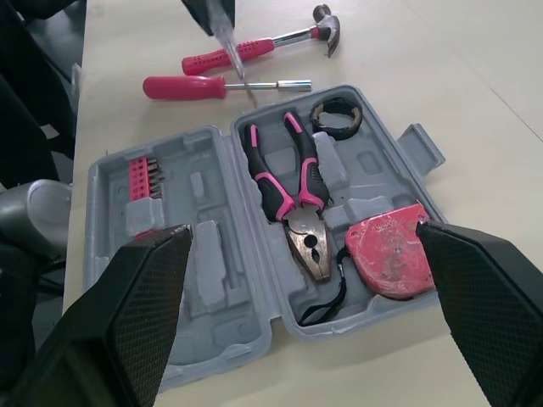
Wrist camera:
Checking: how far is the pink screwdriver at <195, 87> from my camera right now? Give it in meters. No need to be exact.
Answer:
0.34 meters, roughly.
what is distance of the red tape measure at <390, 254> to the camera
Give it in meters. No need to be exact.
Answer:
Somewhere near 0.21 meters.
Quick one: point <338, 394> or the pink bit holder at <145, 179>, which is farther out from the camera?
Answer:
The pink bit holder at <145, 179> is further.
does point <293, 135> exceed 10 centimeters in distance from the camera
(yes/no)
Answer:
Yes.
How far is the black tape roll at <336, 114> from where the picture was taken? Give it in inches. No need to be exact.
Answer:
About 12 inches.
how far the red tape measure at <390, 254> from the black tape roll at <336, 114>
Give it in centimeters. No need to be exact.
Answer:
14 centimeters or so.
